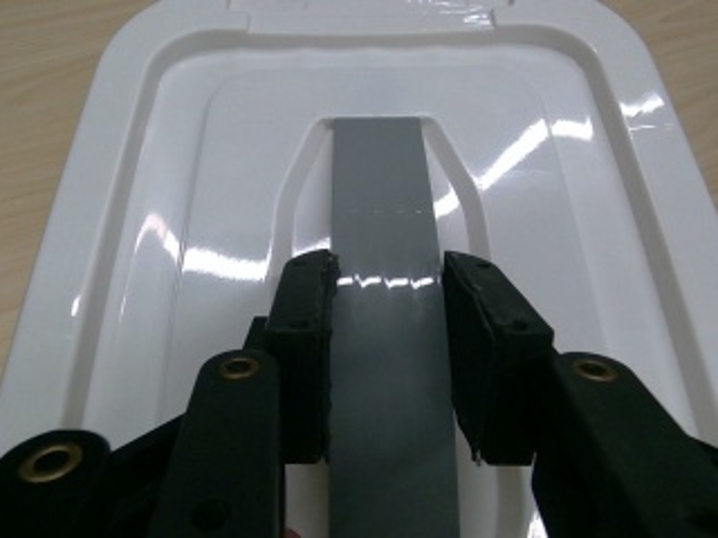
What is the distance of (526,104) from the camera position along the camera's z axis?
0.149 m

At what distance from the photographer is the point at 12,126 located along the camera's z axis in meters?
0.230

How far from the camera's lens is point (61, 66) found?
25.2 centimetres

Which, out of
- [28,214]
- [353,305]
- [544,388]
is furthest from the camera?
[28,214]

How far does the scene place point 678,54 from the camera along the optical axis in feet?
0.896

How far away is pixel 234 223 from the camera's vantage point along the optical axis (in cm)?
12.1

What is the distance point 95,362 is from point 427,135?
0.327 ft

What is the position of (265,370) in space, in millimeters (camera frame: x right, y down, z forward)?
(-13, 14, 67)

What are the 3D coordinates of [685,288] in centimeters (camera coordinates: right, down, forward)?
(7.3, 0.4, 11.1)

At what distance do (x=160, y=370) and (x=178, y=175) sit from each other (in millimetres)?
55

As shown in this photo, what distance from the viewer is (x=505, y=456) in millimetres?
79

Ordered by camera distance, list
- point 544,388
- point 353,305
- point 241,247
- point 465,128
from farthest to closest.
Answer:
1. point 465,128
2. point 241,247
3. point 353,305
4. point 544,388

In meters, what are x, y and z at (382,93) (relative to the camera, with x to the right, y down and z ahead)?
(0.007, -0.052, 0.145)

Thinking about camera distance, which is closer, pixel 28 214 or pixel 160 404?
pixel 160 404

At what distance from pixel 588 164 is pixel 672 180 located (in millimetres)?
21

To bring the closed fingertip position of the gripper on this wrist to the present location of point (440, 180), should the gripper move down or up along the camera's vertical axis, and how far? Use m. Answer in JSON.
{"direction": "up", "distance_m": 0.031}

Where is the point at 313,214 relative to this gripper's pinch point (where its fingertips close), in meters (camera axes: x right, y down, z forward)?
(-0.018, -0.021, 0.008)

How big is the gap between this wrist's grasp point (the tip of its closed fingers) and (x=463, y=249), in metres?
0.022

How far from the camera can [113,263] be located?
0.113 m

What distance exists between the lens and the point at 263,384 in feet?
0.210

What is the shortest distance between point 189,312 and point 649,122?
137 mm

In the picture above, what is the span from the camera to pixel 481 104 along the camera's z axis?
0.480 ft

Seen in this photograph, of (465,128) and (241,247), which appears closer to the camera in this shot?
(241,247)

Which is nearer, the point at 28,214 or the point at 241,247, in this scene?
the point at 241,247

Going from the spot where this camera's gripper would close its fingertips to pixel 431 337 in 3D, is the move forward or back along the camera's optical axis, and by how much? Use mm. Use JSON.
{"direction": "back", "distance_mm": 20}

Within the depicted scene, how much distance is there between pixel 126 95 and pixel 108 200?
0.131 ft

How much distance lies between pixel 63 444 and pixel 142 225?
2.92 inches
